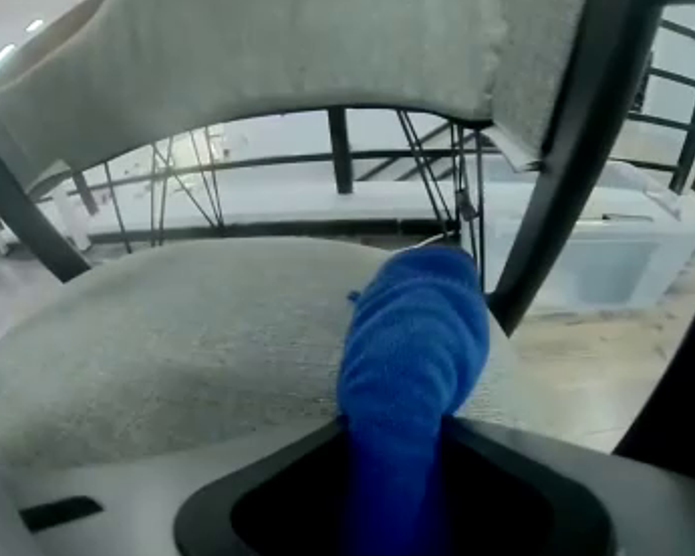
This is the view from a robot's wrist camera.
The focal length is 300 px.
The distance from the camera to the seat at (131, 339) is 18cm.
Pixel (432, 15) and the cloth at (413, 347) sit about 22cm from each other.
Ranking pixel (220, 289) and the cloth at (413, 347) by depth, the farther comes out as pixel (220, 289).
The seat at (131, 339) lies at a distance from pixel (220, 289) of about 7cm.
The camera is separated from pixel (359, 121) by 105cm.
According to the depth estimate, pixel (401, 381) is 10cm from the camera.
